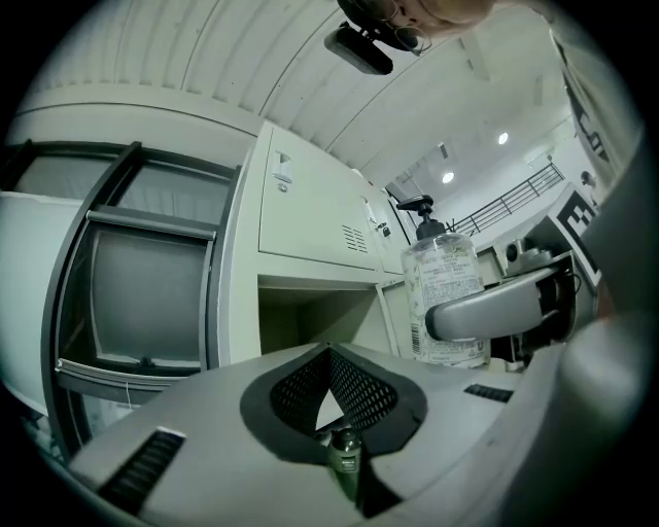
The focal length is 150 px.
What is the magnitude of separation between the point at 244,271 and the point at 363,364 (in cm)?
15.5

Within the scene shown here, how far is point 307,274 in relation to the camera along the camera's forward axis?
221mm

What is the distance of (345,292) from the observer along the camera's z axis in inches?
16.62

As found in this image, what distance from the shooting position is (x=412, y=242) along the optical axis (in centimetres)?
60.6

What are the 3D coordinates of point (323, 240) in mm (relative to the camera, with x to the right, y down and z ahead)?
(-11, -41, 275)

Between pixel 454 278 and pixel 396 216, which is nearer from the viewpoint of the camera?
pixel 454 278

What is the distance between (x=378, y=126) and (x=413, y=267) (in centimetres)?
175.3

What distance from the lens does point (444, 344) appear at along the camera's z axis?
94 mm

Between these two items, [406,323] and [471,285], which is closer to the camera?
[471,285]

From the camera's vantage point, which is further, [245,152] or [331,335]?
[245,152]

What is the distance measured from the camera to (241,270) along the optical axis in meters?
0.162

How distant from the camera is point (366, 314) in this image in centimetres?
36.0

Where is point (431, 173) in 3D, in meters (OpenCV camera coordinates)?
(3.207, -2.843, 3.986)

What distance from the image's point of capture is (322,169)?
0.401 metres

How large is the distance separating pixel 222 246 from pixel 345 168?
74.6 cm

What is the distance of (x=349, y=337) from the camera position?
1.271ft

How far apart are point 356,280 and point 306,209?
0.535 ft

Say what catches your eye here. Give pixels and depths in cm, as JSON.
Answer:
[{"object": "bottle", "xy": [445, 300], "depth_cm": 9.8}]
